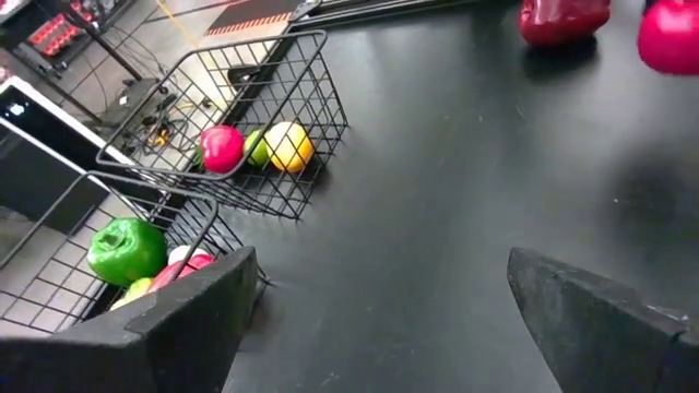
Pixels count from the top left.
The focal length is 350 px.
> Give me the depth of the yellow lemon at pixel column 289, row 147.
I'd say 43.5 cm.
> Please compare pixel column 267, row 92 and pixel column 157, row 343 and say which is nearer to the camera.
It looks like pixel column 157, row 343 is nearer.
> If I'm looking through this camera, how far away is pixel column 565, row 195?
Somewhere near 31.2 cm.
